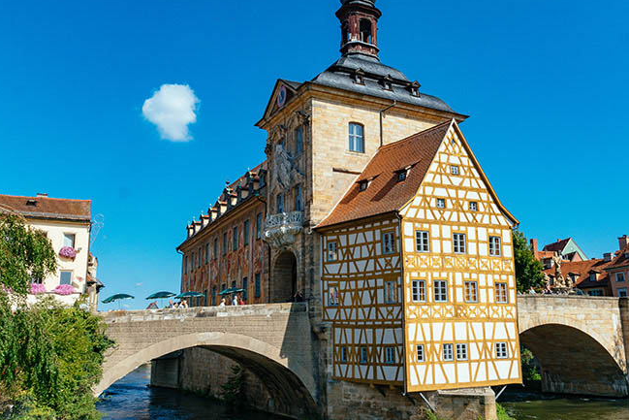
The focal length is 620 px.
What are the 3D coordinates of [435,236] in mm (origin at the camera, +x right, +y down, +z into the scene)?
(4370, 940, 22343)

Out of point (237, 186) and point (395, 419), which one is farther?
point (237, 186)

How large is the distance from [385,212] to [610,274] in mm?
45174

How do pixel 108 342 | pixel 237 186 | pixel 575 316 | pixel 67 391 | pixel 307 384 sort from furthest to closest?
pixel 237 186, pixel 575 316, pixel 307 384, pixel 108 342, pixel 67 391

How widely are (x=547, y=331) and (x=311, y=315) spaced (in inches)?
570

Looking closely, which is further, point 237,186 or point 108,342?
point 237,186

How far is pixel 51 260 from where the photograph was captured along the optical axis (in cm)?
1232

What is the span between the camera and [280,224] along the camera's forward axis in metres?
26.7

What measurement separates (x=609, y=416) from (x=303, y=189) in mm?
16537

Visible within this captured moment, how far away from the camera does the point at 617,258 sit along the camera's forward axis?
193ft

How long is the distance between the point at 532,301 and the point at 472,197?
9.21 m

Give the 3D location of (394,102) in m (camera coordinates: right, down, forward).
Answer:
(3.61, -4.82, 27.72)

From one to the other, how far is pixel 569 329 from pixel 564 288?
7.29 meters

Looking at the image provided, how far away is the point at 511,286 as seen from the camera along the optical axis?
23818mm

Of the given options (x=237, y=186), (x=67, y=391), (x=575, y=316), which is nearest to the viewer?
(x=67, y=391)

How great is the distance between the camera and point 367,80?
28.3 metres

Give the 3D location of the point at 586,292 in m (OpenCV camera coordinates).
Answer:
(27.42, 8.29, 61.83)

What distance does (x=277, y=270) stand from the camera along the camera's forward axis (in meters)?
29.0

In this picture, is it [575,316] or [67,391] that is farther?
[575,316]

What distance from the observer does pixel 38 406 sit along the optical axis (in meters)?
15.3

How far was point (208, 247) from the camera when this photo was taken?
46.4m

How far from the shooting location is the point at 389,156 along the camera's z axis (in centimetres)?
2596

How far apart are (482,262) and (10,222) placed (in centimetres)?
1656
